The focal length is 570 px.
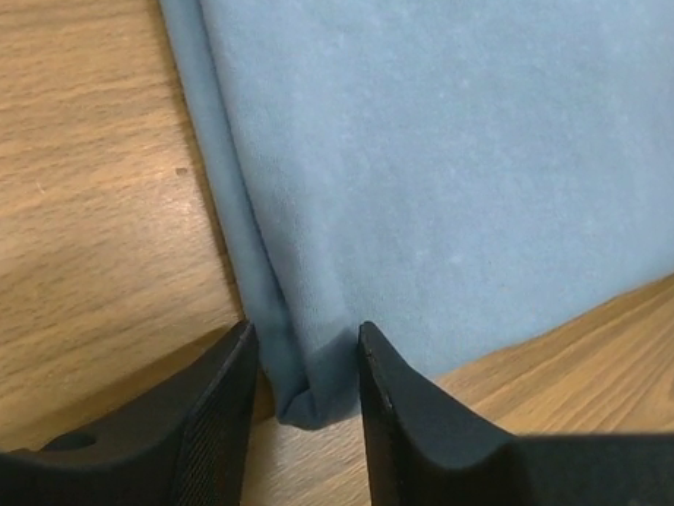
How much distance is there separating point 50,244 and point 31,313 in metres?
0.016

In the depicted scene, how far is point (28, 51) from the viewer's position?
0.436 feet

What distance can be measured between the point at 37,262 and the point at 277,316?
0.060 metres

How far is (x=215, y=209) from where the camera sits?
15.1 centimetres

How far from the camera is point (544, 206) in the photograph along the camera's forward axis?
0.208 m

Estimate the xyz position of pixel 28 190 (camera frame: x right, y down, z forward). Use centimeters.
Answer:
(-7.1, -1.4, 13.0)

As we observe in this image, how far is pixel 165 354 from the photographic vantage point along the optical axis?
14.1 centimetres

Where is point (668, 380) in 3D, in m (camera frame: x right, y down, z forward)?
(0.140, 0.054, 0.241)

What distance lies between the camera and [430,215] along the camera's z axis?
7.22 inches

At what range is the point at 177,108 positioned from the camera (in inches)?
5.87

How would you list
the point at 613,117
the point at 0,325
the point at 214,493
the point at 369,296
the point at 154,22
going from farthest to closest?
the point at 613,117
the point at 369,296
the point at 154,22
the point at 0,325
the point at 214,493

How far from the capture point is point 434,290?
7.15 inches

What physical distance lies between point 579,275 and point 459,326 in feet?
0.196

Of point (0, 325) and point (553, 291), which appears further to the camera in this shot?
point (553, 291)

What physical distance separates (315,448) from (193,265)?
61mm

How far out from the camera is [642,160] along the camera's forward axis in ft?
0.789

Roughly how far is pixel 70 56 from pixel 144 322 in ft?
0.219

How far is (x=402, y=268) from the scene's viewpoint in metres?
0.176

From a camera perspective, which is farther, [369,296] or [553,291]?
[553,291]

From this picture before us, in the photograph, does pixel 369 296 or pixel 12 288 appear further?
pixel 369 296

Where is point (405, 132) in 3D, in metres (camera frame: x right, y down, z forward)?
(0.022, -0.038, 0.182)

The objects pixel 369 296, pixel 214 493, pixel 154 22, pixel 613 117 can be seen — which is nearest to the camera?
pixel 214 493

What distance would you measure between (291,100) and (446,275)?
73 mm
